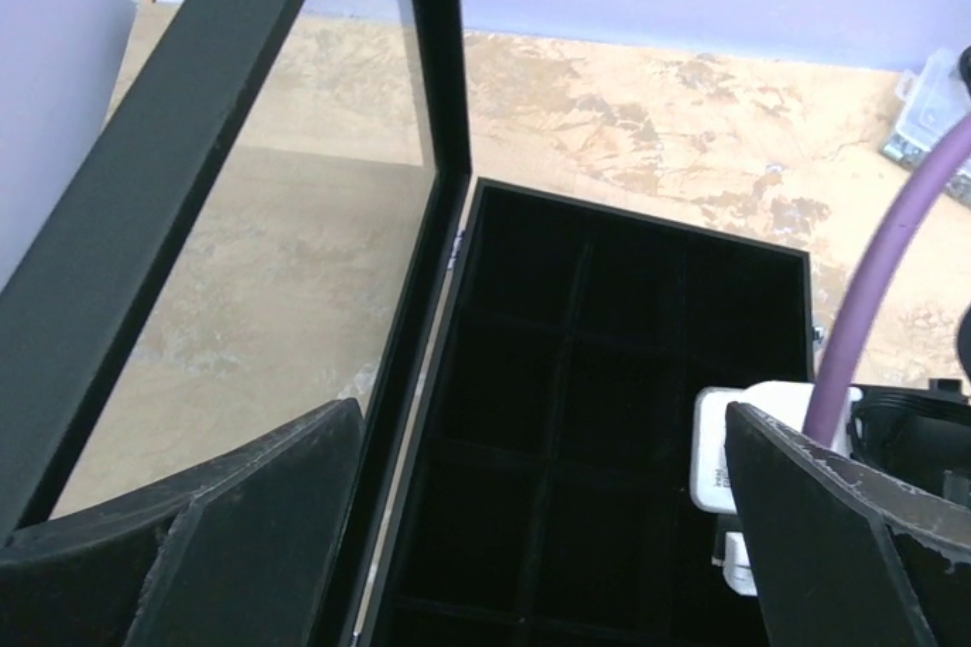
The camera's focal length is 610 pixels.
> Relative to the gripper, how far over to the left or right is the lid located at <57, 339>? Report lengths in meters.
left by 0.071
